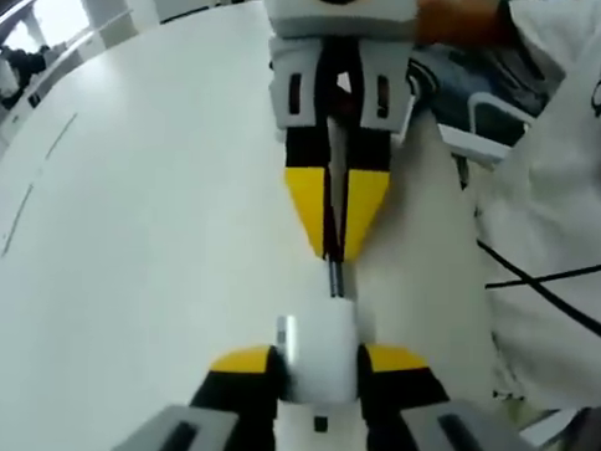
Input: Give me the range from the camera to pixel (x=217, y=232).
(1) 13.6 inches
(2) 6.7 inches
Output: (2)
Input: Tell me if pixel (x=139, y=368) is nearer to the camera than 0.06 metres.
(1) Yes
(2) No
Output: (2)
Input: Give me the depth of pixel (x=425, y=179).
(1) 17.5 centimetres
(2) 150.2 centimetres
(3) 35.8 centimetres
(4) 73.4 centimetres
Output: (1)
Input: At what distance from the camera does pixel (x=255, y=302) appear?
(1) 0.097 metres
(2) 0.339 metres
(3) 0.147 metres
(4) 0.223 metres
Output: (3)
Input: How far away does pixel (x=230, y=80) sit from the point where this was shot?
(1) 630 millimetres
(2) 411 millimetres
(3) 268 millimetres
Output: (3)
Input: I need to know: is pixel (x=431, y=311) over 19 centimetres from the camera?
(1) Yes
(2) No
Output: (2)
